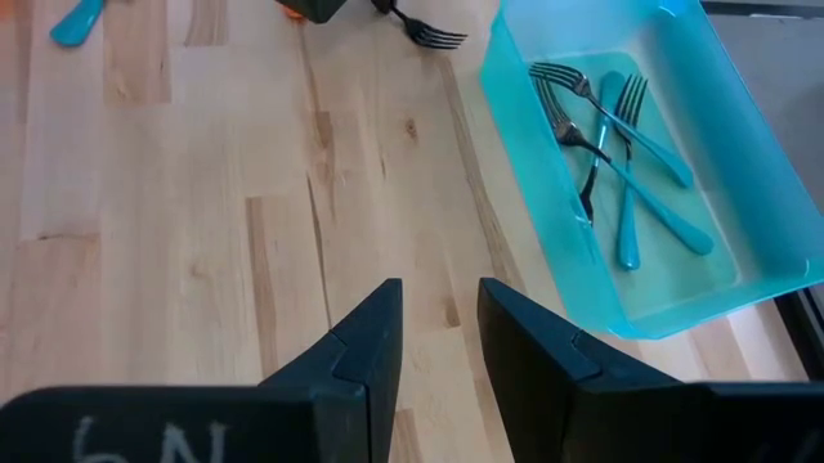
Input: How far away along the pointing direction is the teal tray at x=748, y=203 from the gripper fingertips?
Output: Roughly 0.227 meters ahead of the tips.
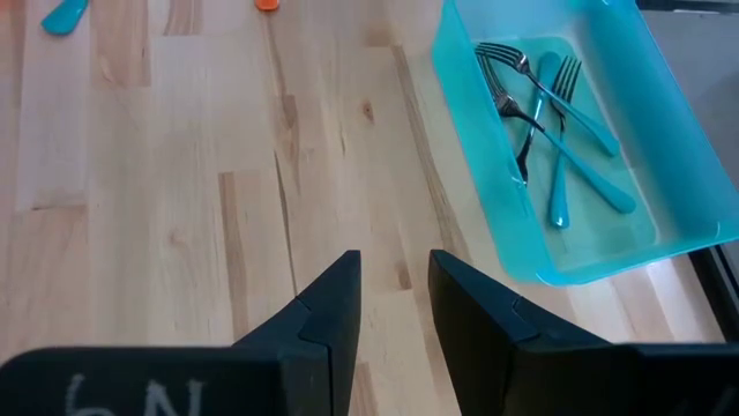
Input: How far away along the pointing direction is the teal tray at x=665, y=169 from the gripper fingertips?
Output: Roughly 0.236 meters ahead of the tips.
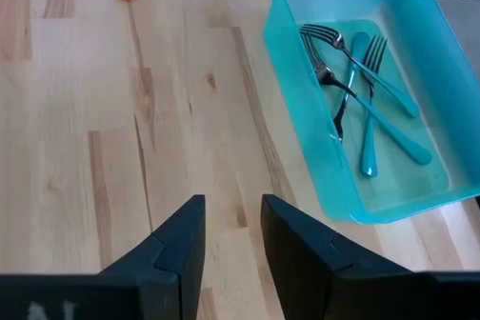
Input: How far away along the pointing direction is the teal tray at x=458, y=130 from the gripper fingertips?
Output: Roughly 0.233 meters ahead of the tips.
